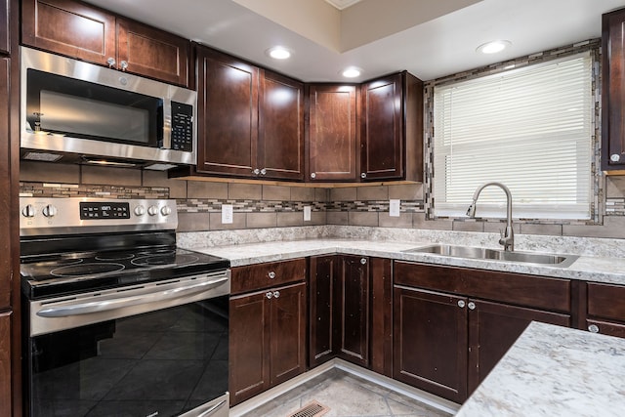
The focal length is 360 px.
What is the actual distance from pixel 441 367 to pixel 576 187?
4.27 ft

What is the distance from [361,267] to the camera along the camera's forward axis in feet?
7.34

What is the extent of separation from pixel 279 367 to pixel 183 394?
0.61 metres

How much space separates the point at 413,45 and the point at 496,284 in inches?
54.6

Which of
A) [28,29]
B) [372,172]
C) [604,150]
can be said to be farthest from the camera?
[372,172]

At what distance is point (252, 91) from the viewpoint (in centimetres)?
227

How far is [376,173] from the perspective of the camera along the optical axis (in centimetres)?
254

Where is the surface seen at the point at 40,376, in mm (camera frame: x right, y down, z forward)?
(-924, 570, 1211)

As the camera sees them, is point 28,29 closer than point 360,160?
Yes

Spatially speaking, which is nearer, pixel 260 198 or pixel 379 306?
pixel 379 306

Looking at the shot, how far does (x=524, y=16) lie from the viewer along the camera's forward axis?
5.70ft

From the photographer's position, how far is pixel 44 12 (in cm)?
149

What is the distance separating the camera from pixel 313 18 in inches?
79.6

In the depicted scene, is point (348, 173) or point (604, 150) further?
point (348, 173)

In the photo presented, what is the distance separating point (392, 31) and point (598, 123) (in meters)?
1.27

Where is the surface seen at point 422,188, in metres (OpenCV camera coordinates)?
(0.82, -0.15, 2.66)

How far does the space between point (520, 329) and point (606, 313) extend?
13.2 inches

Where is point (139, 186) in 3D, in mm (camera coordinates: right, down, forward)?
(-995, -129, 2047)

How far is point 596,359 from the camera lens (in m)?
0.61

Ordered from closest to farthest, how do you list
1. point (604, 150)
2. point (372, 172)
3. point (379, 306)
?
point (604, 150), point (379, 306), point (372, 172)

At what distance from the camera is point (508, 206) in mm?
2145

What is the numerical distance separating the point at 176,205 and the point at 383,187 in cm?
156

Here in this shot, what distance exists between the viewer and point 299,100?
258 centimetres
